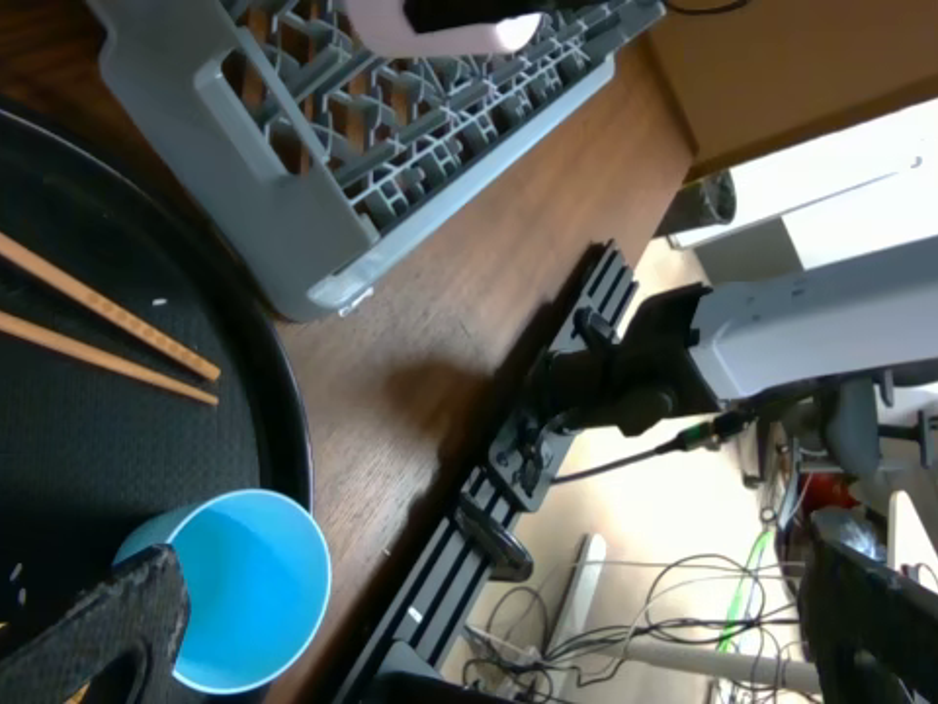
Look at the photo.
- Along the gripper's pointing direction, how far is the fingertip plane from the blue cup @ (247, 540)?
- 16.0 cm
- can u tell if the blue cup @ (247, 540) is left or right of gripper
- left
